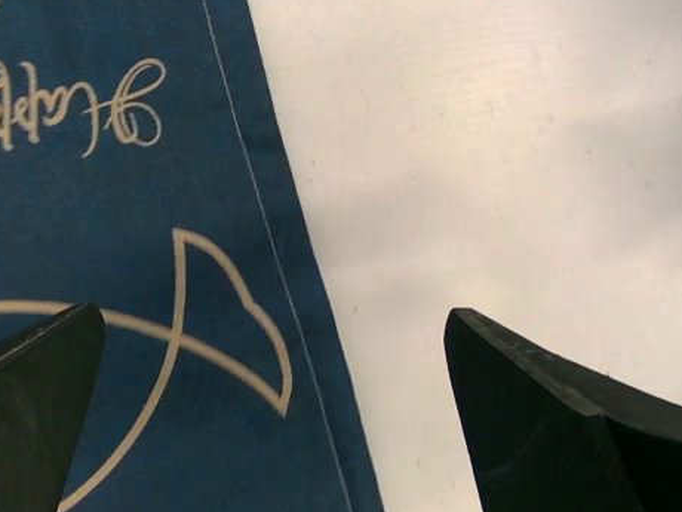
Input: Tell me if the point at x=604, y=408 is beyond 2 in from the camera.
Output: Yes.
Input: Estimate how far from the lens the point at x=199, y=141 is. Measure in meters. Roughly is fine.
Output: 0.26 m or so.
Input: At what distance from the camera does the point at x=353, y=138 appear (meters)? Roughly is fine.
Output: Looks like 0.28 m.
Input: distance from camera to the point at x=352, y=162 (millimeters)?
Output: 281 mm, roughly.
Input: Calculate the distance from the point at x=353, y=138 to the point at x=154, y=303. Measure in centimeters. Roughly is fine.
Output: 12 cm
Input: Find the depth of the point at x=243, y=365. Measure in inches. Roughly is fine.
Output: 11 in or so.
